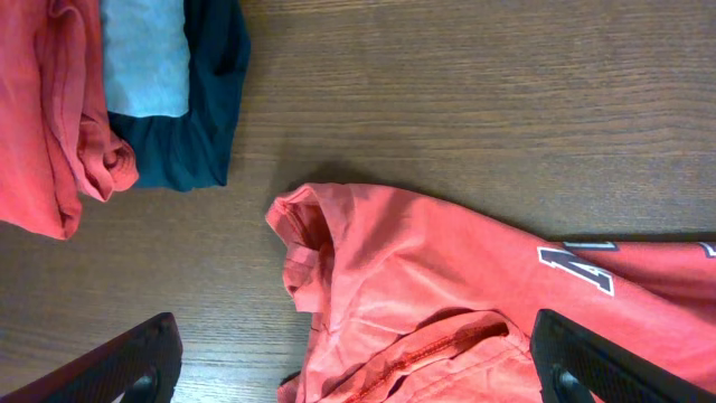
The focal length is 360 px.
### The surface at (616, 353) is how far from the camera?
2.7 inches or so.

### Which of the surface at (212, 54) and the surface at (322, 149) is at the greater distance from the camera?
I think the surface at (322, 149).

### Please verify whether the lens is less than 19 inches from the surface at (469, 244).
Yes

### please estimate depth for the surface at (329, 287)
About 10.1 inches from the camera.

### distance camera the surface at (337, 328)
Looks like 10.2 inches.

### What depth does the camera see the surface at (161, 108) at?
Maybe 8.7 inches.

